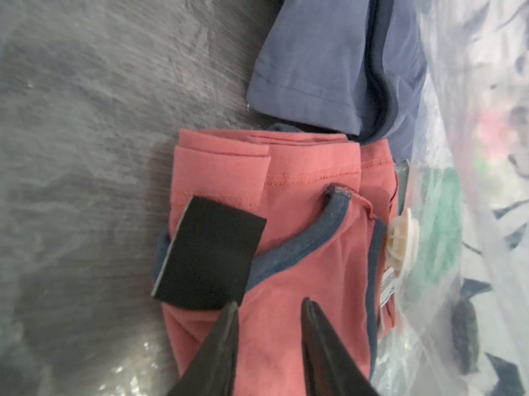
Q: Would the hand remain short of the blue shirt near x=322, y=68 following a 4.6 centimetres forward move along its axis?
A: Yes
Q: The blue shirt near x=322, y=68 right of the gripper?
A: Yes
